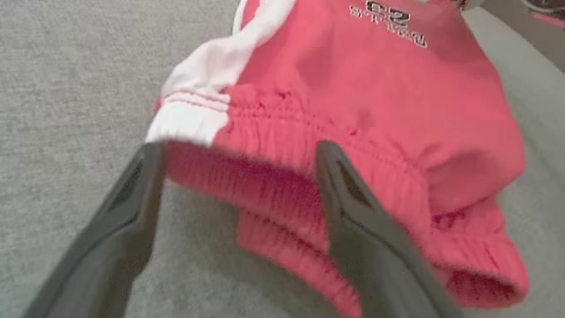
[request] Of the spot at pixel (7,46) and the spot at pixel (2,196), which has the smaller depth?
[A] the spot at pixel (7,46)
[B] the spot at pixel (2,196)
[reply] B
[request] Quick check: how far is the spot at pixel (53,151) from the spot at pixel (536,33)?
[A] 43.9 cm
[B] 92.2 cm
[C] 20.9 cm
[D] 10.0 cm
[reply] B
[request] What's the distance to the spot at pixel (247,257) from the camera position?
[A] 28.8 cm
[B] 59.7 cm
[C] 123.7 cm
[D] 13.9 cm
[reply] D
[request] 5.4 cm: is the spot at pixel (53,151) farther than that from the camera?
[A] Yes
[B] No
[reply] A
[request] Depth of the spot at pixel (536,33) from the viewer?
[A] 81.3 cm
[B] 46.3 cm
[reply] A
